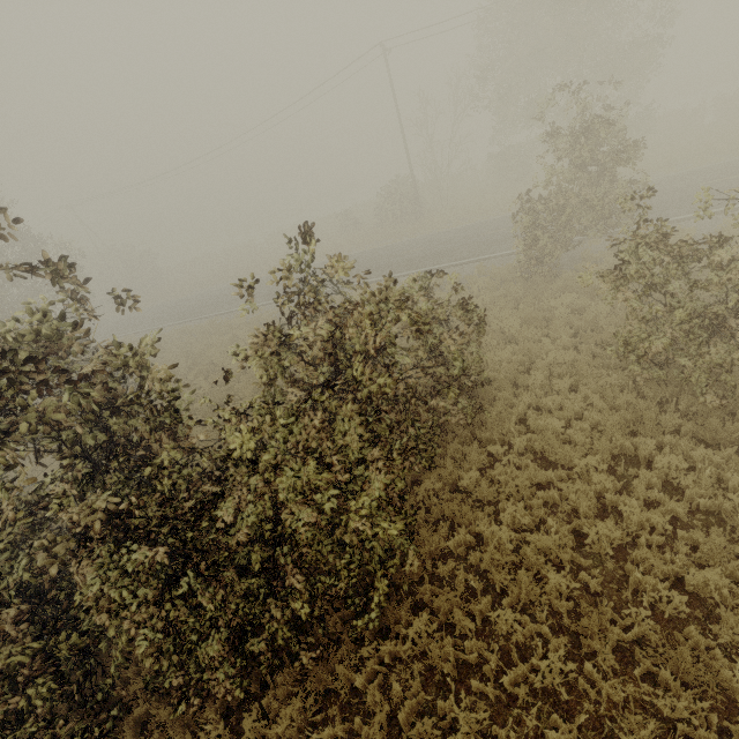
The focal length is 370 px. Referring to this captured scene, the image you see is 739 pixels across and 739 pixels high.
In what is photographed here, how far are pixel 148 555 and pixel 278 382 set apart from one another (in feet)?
33.7

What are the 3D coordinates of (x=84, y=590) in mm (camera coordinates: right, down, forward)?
(-3942, 3062, 5117)

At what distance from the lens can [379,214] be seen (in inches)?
1292

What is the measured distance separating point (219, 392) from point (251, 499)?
430 inches

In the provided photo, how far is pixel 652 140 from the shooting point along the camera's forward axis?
1080 inches

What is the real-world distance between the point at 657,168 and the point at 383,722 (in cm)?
2926

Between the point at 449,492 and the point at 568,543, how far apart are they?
252 cm

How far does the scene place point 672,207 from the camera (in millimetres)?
16219

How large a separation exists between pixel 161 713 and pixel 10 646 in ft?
7.88

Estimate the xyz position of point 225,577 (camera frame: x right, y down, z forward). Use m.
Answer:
(-2.10, 3.05, 5.40)

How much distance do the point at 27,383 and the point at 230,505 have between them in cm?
301

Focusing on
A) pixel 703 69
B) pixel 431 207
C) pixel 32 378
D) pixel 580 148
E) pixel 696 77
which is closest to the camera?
pixel 32 378

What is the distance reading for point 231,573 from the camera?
5.23 m

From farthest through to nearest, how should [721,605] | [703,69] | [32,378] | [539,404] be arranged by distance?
1. [703,69]
2. [539,404]
3. [721,605]
4. [32,378]

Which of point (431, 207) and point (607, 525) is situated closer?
point (607, 525)

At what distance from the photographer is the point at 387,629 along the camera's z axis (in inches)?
250

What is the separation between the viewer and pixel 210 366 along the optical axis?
18250 mm

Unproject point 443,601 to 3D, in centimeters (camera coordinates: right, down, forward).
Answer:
(119, 371, 593)

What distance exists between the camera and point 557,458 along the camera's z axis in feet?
26.4

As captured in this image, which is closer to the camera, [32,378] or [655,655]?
[32,378]

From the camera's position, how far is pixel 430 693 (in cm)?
545

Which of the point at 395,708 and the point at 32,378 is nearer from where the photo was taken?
the point at 32,378
